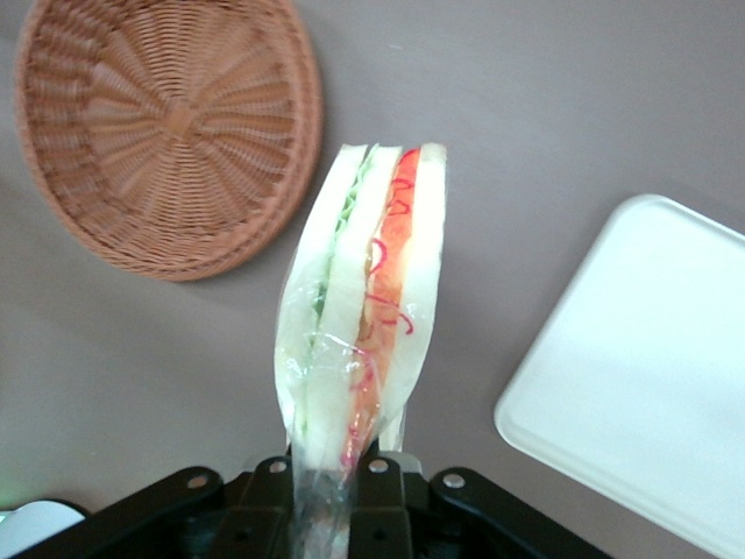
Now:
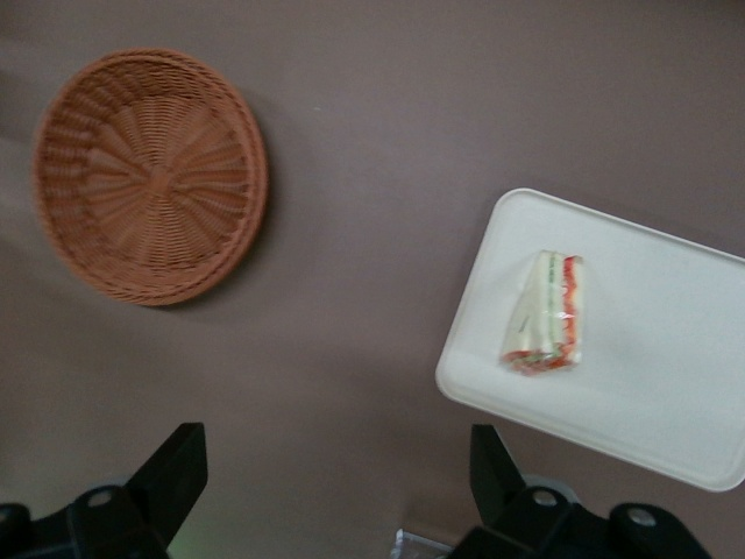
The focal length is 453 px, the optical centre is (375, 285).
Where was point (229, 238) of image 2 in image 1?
[261, 205]
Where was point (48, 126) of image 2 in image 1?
[40, 24]
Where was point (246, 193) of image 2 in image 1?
[288, 150]
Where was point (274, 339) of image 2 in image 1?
hidden
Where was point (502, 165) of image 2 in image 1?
[635, 160]
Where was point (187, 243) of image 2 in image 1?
[207, 204]
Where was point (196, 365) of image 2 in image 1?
[203, 351]
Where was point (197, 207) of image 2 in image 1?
[224, 160]
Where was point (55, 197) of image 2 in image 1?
[46, 121]
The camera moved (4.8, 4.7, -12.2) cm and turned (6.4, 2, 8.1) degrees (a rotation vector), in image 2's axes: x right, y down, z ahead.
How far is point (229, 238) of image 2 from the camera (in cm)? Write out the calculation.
In image 1: (261, 205)
Lens distortion: small
Without the rotation = (261, 205) rotated by (-6.4, -2, -8.1) degrees = (239, 274)
Parallax in y = 274 − 238 = 36 px
Pixels from centre = 274 − 285 = -11 px
Depth = (focal length × move down − pixels from centre × move ahead) ÷ parallax = (453 × 4.7 − (-11) × (-12.2)) ÷ 36 = (2129.1 − 134.2) ÷ 36 = 1994.9 ÷ 36 = 55.4 cm
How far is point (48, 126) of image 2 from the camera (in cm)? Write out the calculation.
In image 1: (40, 24)
Lens distortion: small
Without the rotation = (40, 24) rotated by (-6.4, -2, -8.1) degrees = (3, 130)
Parallax in x = 3 − 48 = -45 px
Pixels from centre = 3 − 375 = -372 px
Depth = (focal length × move right − pixels from centre × move ahead) ÷ parallax = (453 × 4.8 − (-372) × (-12.2)) ÷ (-45) = (2174.4 − 4538.4) ÷ (-45) = -2364 ÷ (-45) = 52.5 cm
